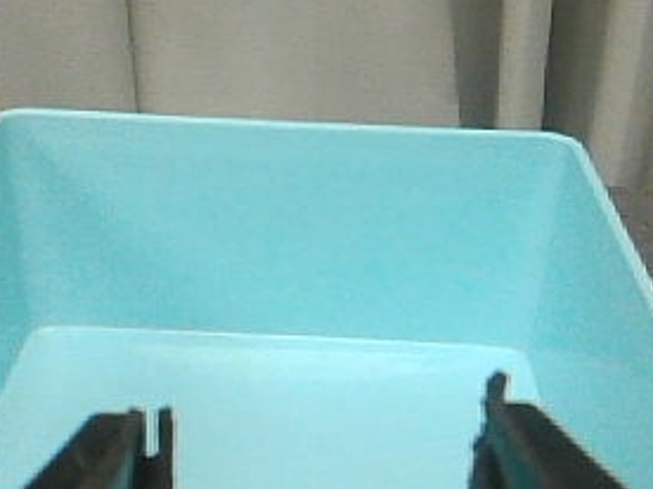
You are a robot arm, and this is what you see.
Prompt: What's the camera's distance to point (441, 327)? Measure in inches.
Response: 20.0 inches

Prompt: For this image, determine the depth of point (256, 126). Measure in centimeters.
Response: 46.7 centimeters

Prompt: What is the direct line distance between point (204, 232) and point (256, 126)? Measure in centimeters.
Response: 5.3 centimeters

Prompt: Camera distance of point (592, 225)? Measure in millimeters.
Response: 422 millimeters

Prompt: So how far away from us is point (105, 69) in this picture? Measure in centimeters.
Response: 64.2 centimeters

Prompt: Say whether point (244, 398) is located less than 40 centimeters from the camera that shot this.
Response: nope

